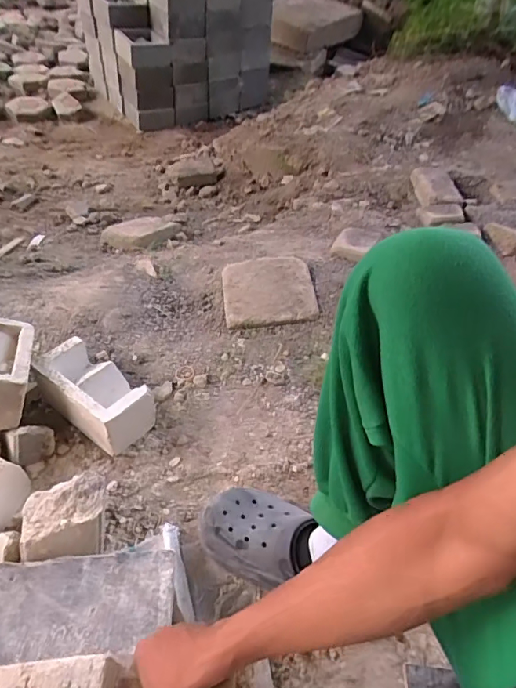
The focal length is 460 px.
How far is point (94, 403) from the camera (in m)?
0.770
